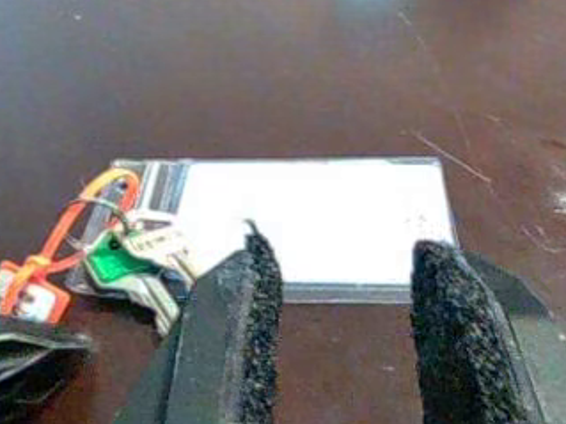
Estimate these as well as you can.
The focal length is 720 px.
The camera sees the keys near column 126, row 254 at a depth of 19 centimetres.
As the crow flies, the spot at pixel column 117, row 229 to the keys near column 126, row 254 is 1 centimetre.
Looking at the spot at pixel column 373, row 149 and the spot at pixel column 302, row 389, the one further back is the spot at pixel column 373, row 149.
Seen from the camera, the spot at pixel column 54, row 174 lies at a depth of 22 centimetres.
